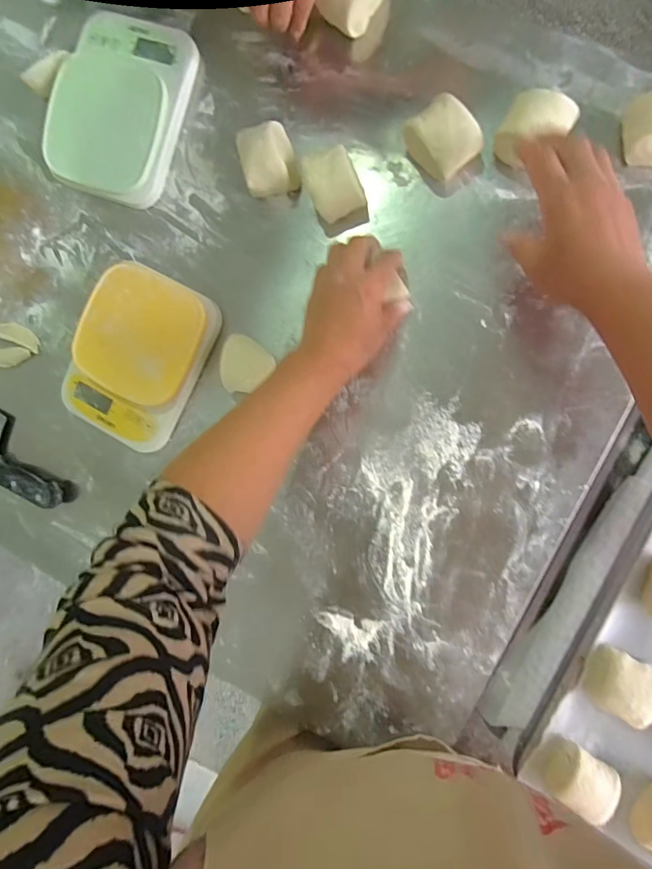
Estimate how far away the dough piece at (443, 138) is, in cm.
43.8
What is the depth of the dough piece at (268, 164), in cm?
46.9
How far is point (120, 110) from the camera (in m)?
0.476
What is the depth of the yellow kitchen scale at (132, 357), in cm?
50.6
